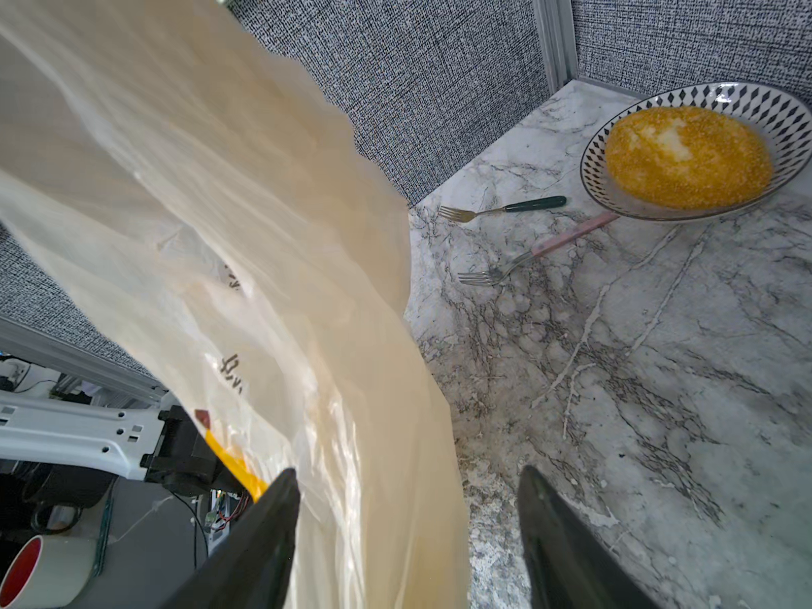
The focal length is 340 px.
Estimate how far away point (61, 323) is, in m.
0.599
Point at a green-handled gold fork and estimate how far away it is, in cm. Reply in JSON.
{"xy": [452, 214], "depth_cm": 59.7}
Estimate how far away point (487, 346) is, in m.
0.432
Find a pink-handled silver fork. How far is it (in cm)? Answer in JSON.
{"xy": [489, 277], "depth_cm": 48.7}
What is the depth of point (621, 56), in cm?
54.0
